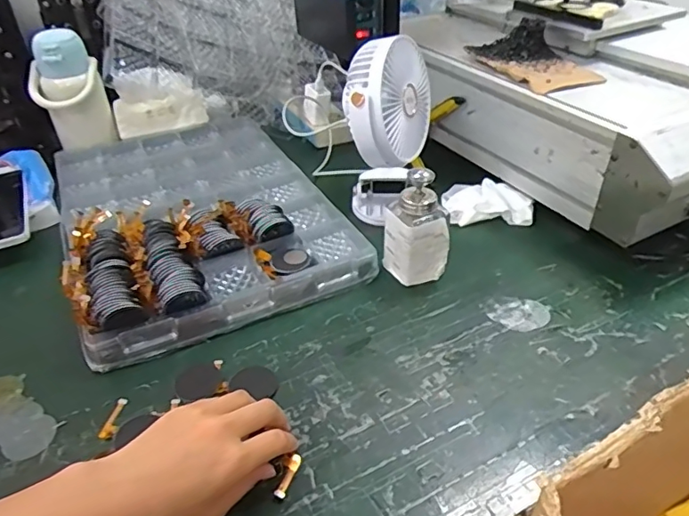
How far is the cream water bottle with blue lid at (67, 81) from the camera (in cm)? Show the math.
Opposite edges: (49, 28), (83, 148)
Physical size ~ 17.8 cm
Size in the image = sqrt((83 - 49)**2 + (148 - 28)**2) = 125 px
Focal length ~ 530 px
Distance = focal length * physical size / size in the image = 530 * 17.8 / 125 = 75.5 cm
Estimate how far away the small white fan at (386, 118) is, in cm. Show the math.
Opposite edges: (381, 38), (381, 226)
Physical size ~ 23.7 cm
Size in the image = 226 - 38 = 188 px
Distance = focal length * physical size / size in the image = 530 * 23.7 / 188 = 66.8 cm
